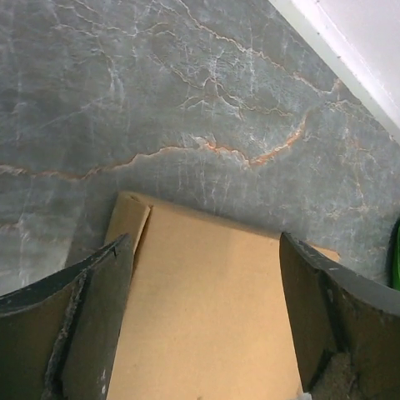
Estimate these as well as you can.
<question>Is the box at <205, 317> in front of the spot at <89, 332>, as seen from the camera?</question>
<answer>nope</answer>
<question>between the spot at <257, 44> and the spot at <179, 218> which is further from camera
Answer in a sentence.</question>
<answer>That's the spot at <257, 44>.</answer>
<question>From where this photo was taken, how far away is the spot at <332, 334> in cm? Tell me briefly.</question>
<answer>Somewhere near 8.7 cm.</answer>
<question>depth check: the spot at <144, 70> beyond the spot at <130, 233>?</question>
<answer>yep</answer>
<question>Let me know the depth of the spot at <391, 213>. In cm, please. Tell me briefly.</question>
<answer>42.2 cm or so.</answer>
